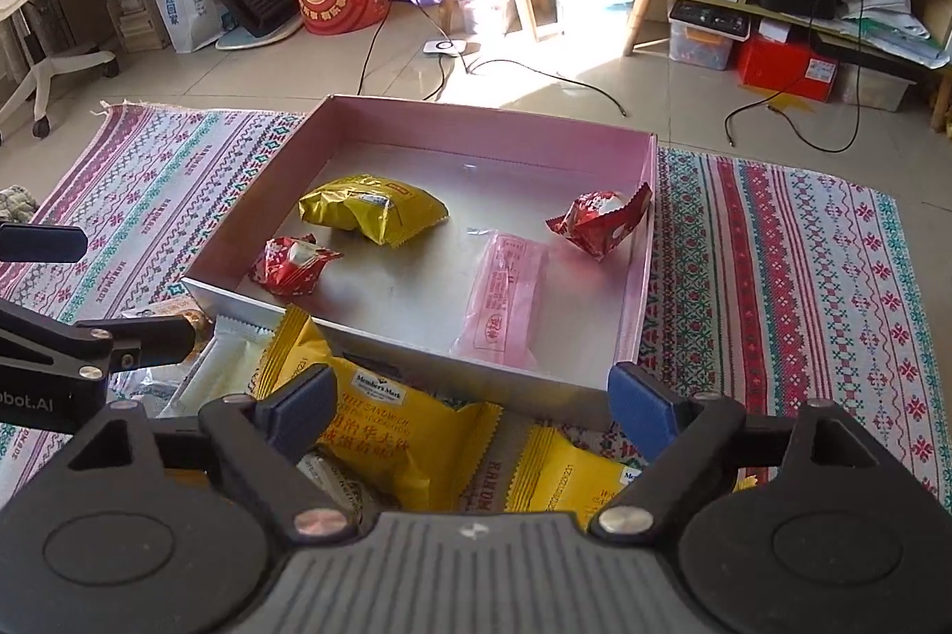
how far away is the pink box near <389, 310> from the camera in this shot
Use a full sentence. Seen from the camera, the pink box near <389, 310> lies at a depth of 30.4 cm.
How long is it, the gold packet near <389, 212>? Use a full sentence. The actual length of the gold packet near <389, 212> is close to 8.1 cm.
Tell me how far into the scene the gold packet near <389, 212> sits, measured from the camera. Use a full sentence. The range from the camera to the gold packet near <389, 212> is 30.5 cm.
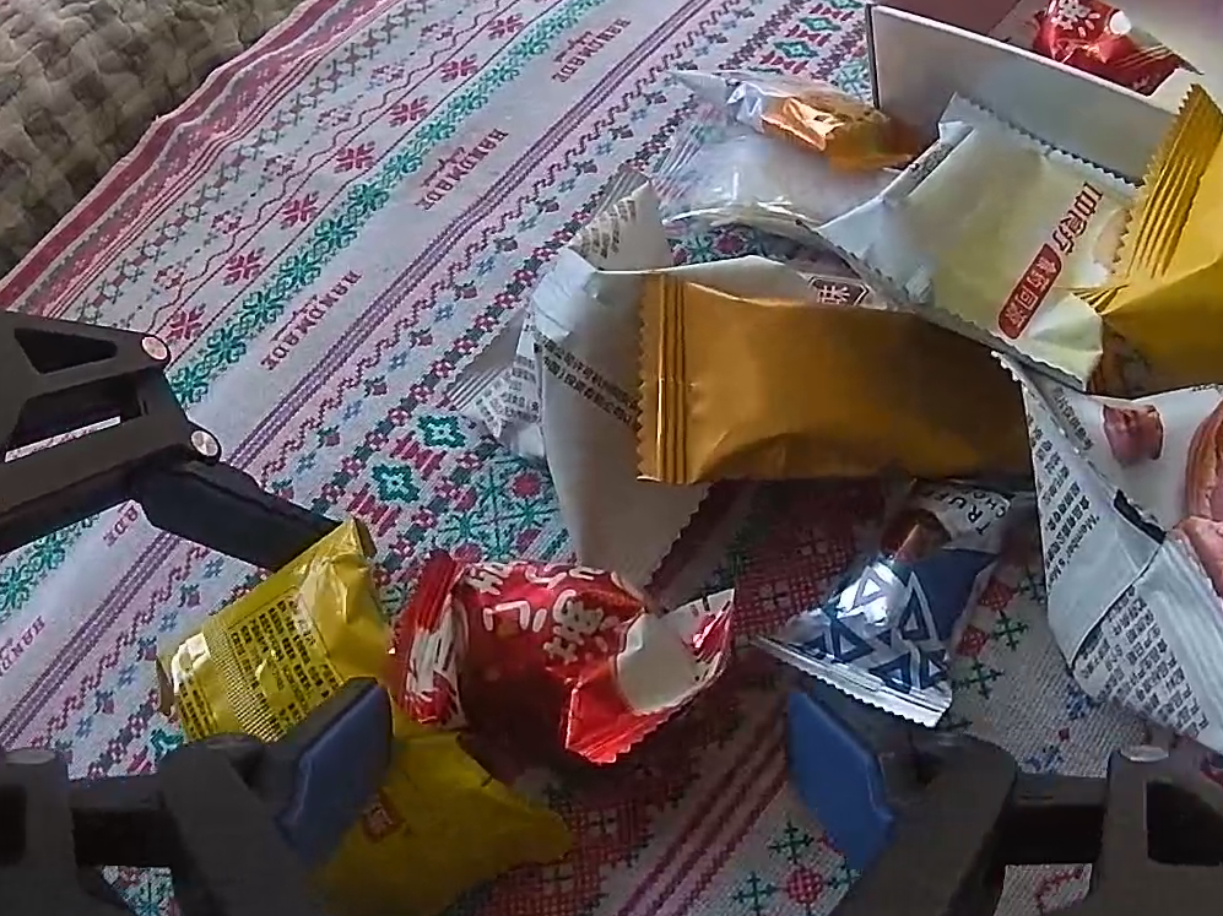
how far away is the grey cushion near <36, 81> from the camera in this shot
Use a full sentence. Seen from the camera, the grey cushion near <36, 81> lies at a depth of 37.1 cm.
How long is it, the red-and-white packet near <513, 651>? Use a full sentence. The actual length of the red-and-white packet near <513, 651> is close to 6.0 cm.
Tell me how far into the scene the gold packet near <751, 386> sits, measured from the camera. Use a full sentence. The range from the camera to the gold packet near <751, 386> is 16.7 cm.
